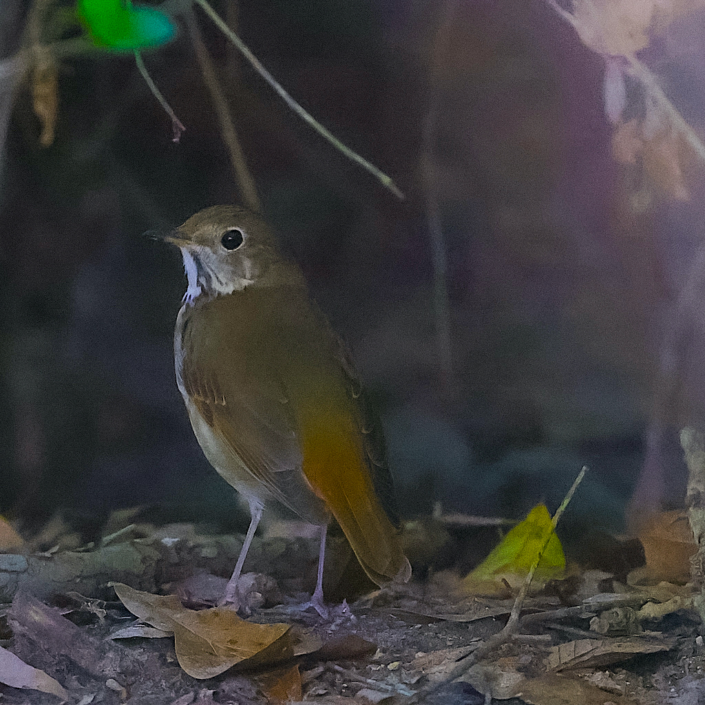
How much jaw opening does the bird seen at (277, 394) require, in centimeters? To fit around the bird seen at (277, 394), the fingers should spread 6.1 cm.
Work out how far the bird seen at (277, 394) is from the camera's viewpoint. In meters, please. In camera coordinates, the bird seen at (277, 394) has a depth of 0.397 m.
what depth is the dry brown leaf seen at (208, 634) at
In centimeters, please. Measured from the camera, the dry brown leaf seen at (208, 634) is 38.2 cm away.
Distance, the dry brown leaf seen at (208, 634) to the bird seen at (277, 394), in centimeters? As the crow flies, the dry brown leaf seen at (208, 634) to the bird seen at (277, 394) is 8.5 cm.
